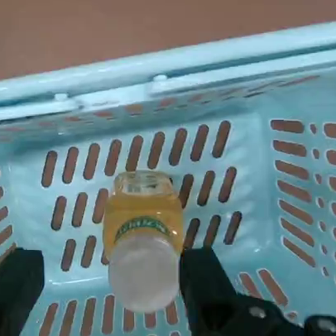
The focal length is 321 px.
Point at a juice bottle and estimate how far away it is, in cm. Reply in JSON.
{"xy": [140, 234], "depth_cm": 18.8}
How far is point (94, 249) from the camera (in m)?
0.338
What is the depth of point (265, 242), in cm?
33.4
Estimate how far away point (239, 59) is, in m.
0.135
